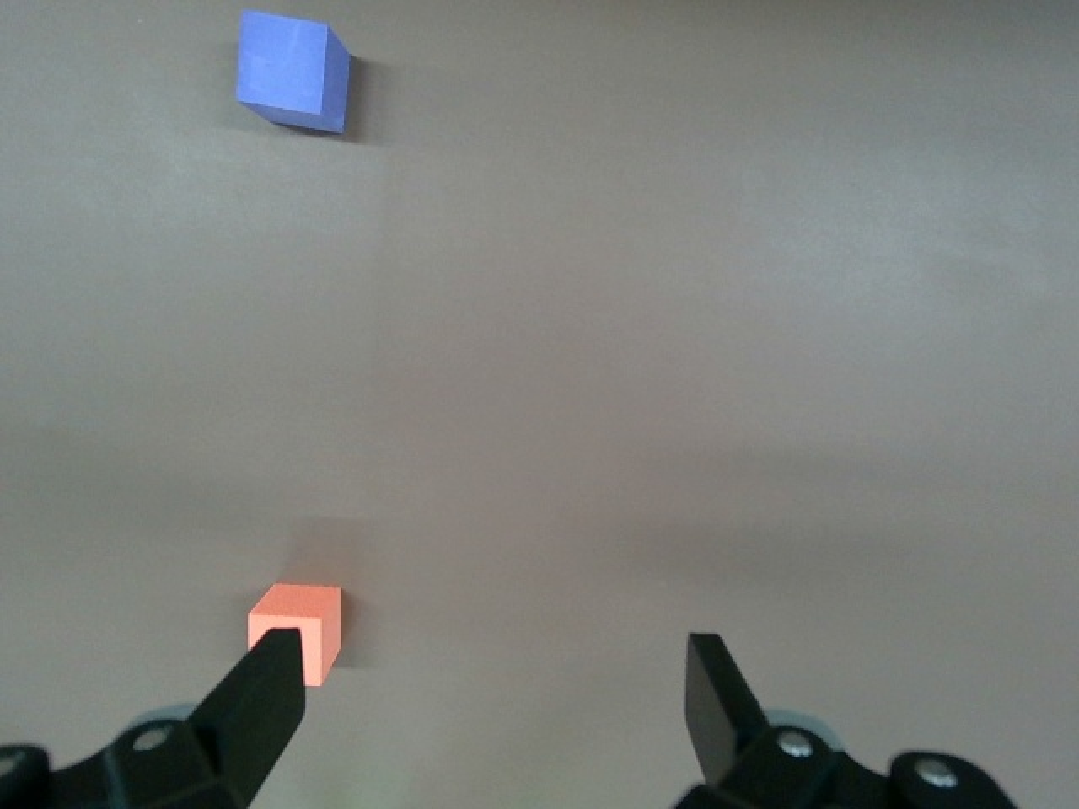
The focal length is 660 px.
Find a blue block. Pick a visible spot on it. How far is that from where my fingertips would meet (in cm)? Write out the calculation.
Where the fingertips would meet: pixel (500, 644), depth: about 16.4 cm
Blue block: pixel (294, 59), depth: about 45.6 cm
Ahead = object depth - fingertip depth = 45.6 - 16.4 = 29.2 cm
Right of the fingertips: about -16.5 cm
Down from the fingertips: about -30.5 cm
Total distance = sqrt(ahead^2 + right^2 + down^2) = sqrt(29.2^2 + (-16.5)^2 + (-30.5)^2) = 45.3 cm
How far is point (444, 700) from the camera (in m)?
0.618
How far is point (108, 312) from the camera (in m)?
0.539
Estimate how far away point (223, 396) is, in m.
0.556
